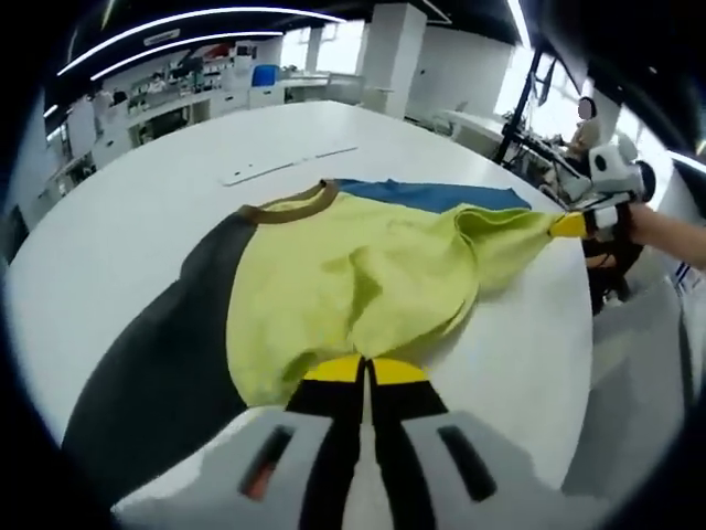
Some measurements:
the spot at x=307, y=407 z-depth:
7 cm
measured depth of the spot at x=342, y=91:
210 cm
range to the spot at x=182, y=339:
14 cm
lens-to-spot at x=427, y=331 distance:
16 cm
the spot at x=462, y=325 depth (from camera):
20 cm
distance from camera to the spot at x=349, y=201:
30 cm
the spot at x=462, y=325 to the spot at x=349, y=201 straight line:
21 cm
